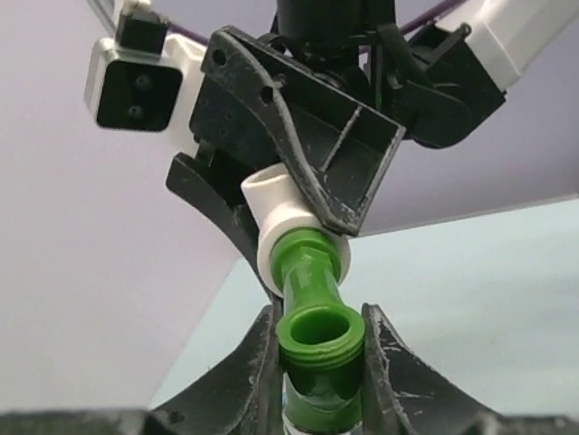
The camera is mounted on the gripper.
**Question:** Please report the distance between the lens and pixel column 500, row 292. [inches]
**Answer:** 26.3 inches.

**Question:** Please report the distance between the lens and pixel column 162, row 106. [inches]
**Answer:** 12.1 inches.

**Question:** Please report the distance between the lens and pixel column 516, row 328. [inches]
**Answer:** 23.8 inches.

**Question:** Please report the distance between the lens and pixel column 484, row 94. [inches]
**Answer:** 13.4 inches.

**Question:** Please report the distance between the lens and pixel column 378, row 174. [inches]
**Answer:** 9.2 inches.

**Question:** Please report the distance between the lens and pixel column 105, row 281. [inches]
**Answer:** 32.0 inches.

